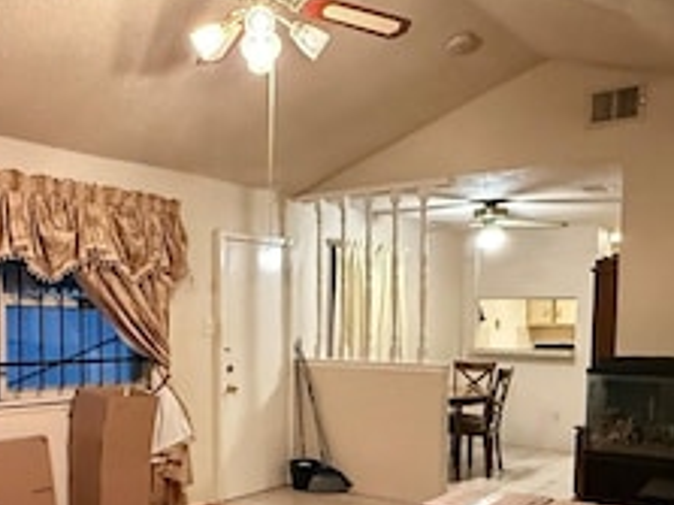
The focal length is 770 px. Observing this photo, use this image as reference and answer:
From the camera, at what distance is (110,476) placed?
166 inches

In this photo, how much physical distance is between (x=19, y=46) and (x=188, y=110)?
118cm

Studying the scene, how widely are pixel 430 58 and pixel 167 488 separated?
3123 millimetres

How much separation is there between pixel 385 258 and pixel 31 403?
10.8 ft

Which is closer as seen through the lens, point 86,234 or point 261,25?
point 261,25

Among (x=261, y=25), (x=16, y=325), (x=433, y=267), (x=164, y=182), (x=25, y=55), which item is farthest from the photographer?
(x=433, y=267)

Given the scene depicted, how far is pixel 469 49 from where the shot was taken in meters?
4.75

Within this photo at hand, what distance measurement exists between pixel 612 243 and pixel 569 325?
90 centimetres

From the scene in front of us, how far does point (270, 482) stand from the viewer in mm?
5840

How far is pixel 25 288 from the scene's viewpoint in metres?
4.30

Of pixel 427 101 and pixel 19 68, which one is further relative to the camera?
pixel 427 101

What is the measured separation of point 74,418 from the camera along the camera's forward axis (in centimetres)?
437

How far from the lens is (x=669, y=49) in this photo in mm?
4245

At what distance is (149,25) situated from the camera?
3686 millimetres

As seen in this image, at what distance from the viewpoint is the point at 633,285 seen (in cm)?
472

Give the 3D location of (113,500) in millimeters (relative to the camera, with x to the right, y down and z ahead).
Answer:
(-1324, 1456, 4215)

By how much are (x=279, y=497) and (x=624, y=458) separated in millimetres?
2447

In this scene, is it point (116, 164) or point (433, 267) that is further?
point (433, 267)

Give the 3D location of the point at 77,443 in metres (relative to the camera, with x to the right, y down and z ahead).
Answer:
(-1.56, 1.14, 4.31)

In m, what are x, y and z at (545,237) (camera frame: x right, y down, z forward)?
(2.08, -0.09, 8.35)

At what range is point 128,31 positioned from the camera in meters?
3.67

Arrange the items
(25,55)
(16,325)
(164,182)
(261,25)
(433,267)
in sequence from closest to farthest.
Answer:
(261,25)
(25,55)
(16,325)
(164,182)
(433,267)

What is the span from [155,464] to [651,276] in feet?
10.5
